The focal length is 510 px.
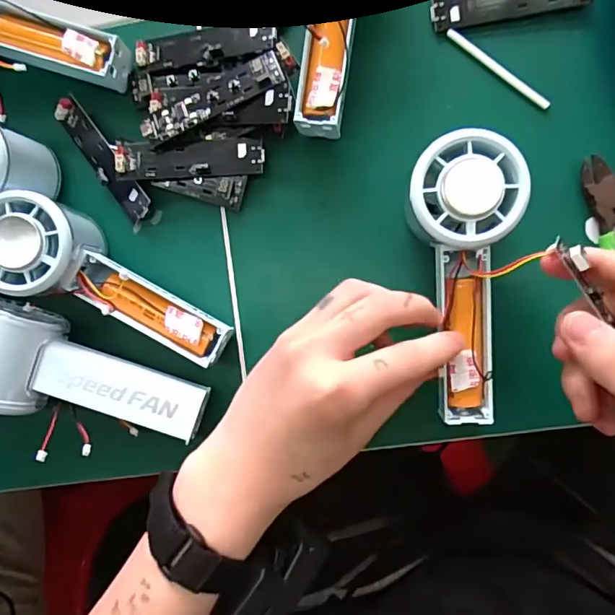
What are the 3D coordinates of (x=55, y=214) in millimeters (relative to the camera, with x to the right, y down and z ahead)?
(-140, -52, 284)

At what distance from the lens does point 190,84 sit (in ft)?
1.08

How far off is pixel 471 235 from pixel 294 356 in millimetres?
109

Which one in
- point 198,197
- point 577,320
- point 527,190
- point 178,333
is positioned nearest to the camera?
point 577,320

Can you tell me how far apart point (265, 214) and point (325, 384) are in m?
0.14

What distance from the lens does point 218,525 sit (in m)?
0.26

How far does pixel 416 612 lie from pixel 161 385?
8.67 inches

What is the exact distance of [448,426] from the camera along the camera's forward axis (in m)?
0.28

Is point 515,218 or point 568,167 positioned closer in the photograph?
point 515,218

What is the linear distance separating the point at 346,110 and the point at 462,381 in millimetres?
180

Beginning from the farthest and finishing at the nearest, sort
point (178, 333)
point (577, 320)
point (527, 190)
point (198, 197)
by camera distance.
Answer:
point (198, 197)
point (178, 333)
point (527, 190)
point (577, 320)

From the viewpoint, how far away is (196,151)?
1.053 feet

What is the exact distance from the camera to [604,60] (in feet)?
1.00

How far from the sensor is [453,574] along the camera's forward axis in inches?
13.55

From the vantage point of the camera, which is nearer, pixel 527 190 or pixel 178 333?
pixel 527 190

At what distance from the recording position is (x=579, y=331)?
0.21m

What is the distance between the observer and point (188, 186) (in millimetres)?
326

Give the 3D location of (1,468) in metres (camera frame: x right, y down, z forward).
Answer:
(-0.215, 0.113, 0.357)

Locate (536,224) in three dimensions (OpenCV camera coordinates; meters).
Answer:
(0.140, -0.051, 0.312)

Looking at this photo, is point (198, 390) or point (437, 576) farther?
point (437, 576)

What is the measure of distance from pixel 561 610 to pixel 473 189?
0.28 metres

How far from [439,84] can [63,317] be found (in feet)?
0.91

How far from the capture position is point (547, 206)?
0.31 meters
